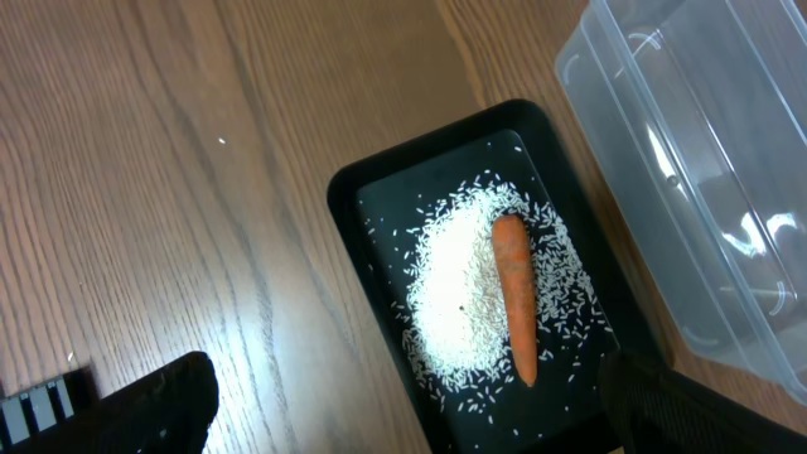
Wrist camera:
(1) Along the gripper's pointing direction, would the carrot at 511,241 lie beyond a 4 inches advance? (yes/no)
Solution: yes
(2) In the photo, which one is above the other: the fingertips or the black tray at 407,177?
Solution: the black tray at 407,177
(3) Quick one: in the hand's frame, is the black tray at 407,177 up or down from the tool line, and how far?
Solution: 1.7 inches down
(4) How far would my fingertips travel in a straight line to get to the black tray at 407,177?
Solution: 10.6 inches
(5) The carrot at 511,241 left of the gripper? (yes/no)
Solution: no
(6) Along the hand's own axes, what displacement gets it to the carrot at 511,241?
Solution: 3.3 inches right, 3.2 inches down, 8.5 inches forward
